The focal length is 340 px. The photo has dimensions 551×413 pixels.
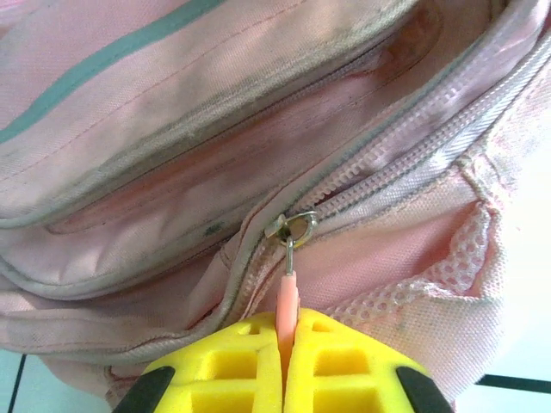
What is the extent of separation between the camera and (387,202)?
8.5cm

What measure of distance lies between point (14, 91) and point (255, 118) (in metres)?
0.134

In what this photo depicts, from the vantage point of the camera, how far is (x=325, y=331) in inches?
3.13

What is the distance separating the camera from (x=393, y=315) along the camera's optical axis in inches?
3.22

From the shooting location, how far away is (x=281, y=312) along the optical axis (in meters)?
0.078

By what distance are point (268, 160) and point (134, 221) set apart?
59 mm

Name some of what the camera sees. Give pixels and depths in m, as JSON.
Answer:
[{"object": "metal slider", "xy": [289, 227], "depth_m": 0.088}]

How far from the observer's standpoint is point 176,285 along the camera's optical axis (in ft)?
0.397

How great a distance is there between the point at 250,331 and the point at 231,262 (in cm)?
2.5

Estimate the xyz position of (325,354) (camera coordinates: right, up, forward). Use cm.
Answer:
(1.1, -3.1, 7.2)

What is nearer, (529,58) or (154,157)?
(529,58)

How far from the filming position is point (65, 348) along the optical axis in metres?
0.118

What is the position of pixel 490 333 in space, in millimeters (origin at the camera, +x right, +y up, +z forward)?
(48, -28, 76)

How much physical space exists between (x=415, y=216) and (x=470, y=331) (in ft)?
0.095

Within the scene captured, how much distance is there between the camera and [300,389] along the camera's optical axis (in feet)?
0.190

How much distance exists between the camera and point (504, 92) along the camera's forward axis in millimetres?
79

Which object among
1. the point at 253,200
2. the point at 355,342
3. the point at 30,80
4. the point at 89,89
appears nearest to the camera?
the point at 355,342

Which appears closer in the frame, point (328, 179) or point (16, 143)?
point (328, 179)
